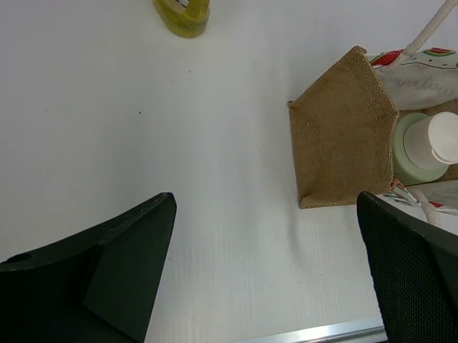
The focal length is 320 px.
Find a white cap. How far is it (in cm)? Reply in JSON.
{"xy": [438, 142], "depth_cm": 27.1}
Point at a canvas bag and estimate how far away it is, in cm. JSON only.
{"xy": [343, 119], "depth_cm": 30.7}
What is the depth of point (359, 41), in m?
0.466
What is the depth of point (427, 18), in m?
0.513
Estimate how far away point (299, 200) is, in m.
0.387
